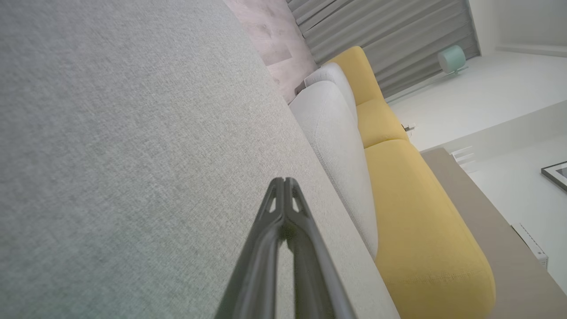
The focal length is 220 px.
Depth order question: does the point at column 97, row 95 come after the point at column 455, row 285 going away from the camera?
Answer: Nope
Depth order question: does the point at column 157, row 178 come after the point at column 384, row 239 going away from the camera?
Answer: Nope
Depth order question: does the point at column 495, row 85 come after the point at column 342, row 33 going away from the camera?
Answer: Nope
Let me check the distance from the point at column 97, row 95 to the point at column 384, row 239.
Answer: 39.1 inches
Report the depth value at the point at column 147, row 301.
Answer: 4.3 inches
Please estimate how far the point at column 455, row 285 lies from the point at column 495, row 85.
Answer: 93.5 inches
